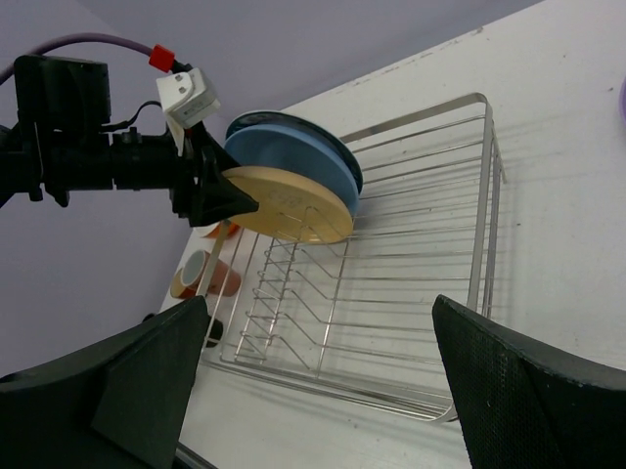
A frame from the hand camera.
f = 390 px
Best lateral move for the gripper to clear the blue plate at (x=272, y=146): right.
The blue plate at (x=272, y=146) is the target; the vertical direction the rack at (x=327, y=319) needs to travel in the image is up.
